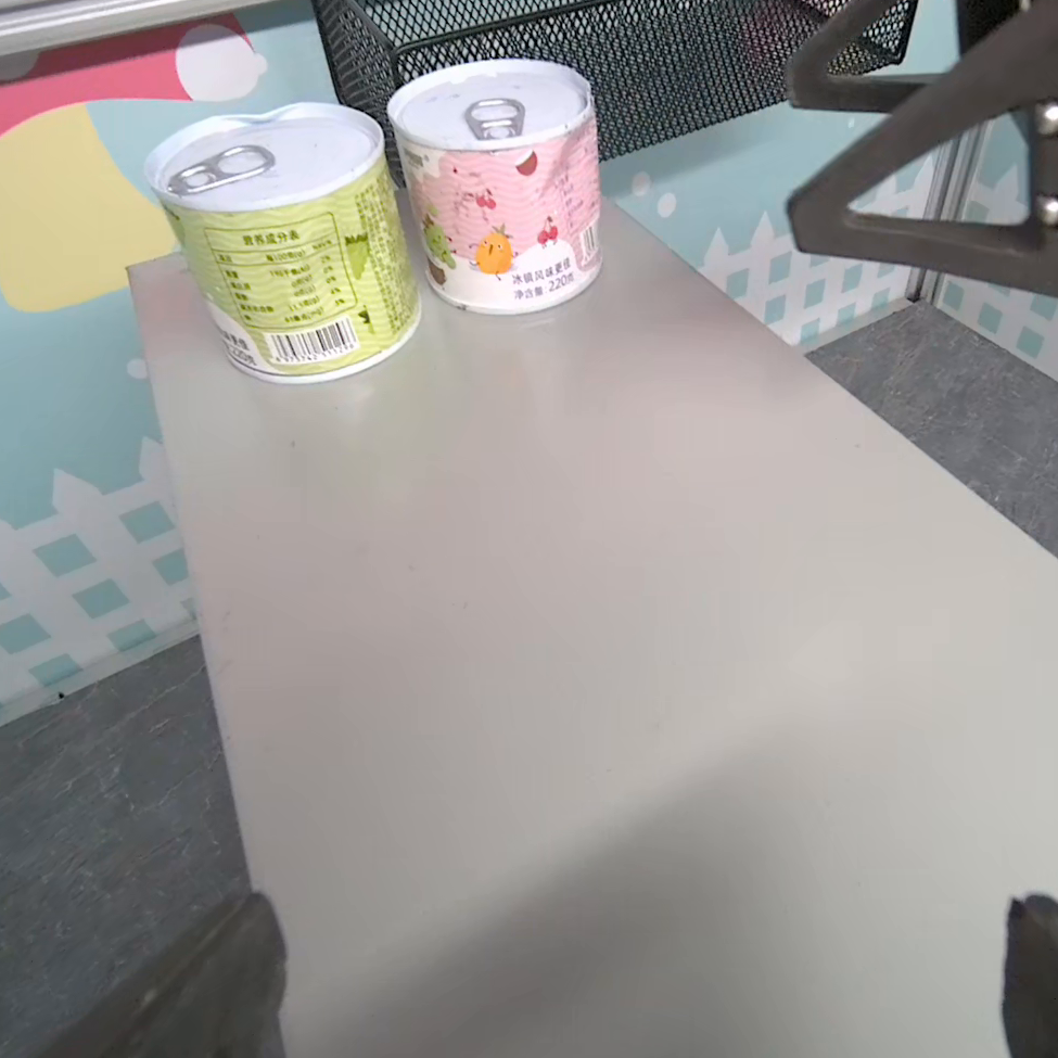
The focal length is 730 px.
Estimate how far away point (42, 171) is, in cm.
43.8
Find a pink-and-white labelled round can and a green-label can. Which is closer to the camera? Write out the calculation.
Pink-and-white labelled round can: at (493, 120), depth ≈ 25.8 cm
Green-label can: at (276, 192), depth ≈ 22.7 cm
Comparison: 22.7 < 25.8
Answer: green-label can
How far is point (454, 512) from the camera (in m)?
0.220
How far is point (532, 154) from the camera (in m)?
0.250
